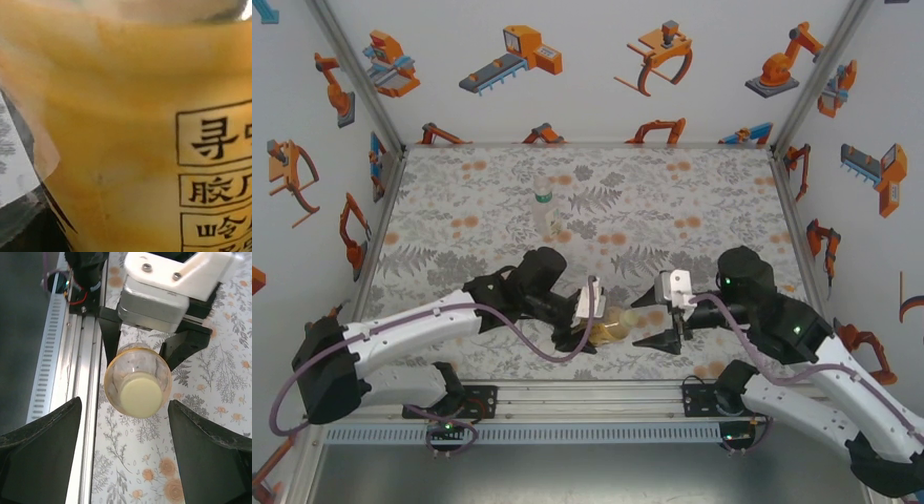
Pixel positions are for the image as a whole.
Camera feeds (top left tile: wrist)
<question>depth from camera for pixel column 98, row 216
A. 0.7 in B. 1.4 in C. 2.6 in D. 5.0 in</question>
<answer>C.</answer>
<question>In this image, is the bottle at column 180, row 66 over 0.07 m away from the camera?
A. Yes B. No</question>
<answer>B.</answer>
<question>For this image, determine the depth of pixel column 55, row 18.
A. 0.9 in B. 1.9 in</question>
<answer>B.</answer>
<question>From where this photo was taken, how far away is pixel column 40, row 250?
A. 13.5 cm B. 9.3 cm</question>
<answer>B.</answer>
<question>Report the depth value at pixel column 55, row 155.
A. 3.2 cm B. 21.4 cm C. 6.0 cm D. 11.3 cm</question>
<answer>C.</answer>
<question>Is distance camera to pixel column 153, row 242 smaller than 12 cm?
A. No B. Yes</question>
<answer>B.</answer>
